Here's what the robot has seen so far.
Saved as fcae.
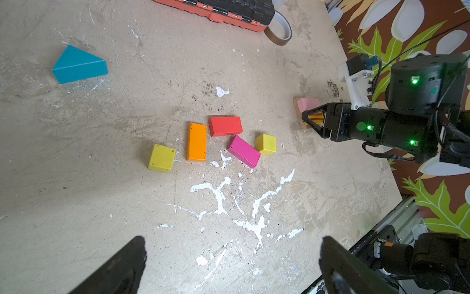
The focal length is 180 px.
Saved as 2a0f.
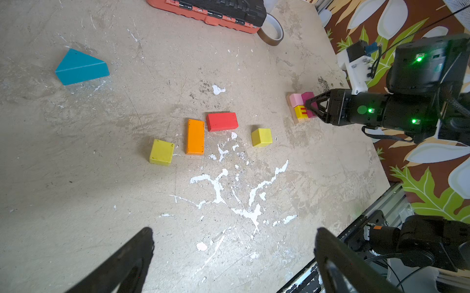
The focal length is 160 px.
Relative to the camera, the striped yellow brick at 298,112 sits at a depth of 0.41 metres.
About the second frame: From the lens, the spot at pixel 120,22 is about 0.29 metres away.
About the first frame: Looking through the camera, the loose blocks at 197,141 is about 0.29 metres away.
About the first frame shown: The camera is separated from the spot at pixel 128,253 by 0.08 metres.
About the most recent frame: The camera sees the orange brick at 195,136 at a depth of 0.29 metres.
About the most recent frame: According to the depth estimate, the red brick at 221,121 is 0.32 metres from the camera.
